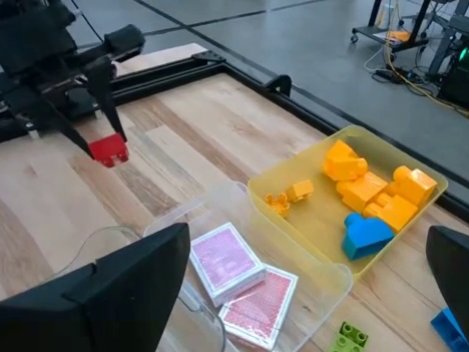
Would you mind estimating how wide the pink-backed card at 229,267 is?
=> ~6.4 centimeters.
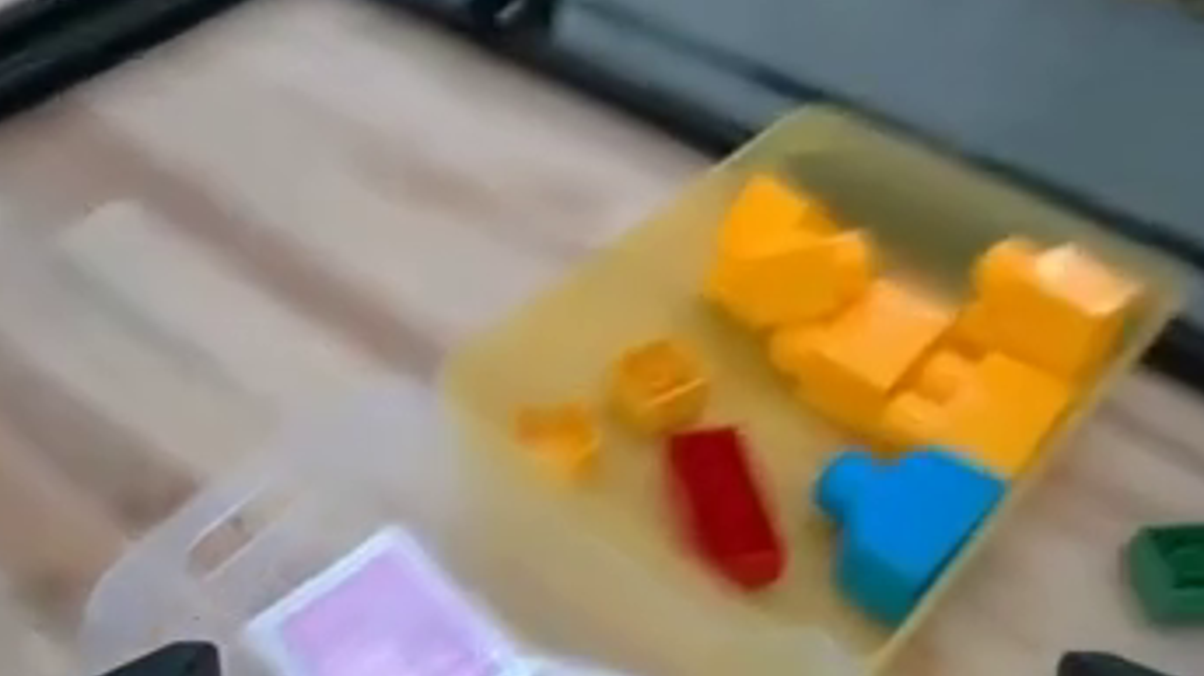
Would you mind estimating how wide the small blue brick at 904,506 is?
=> ~5.7 centimeters.
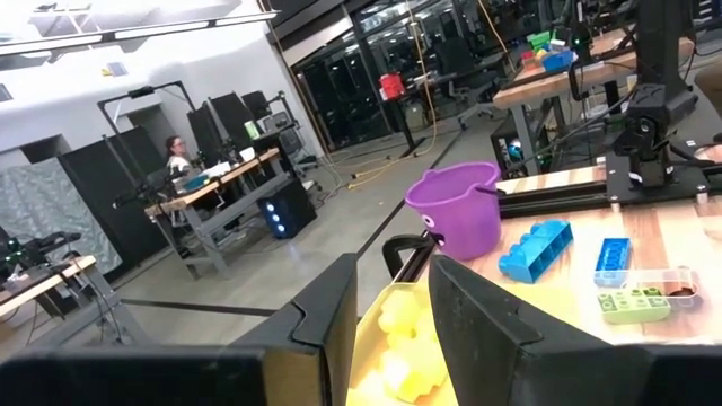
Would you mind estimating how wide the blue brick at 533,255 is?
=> ~6.0 centimeters.
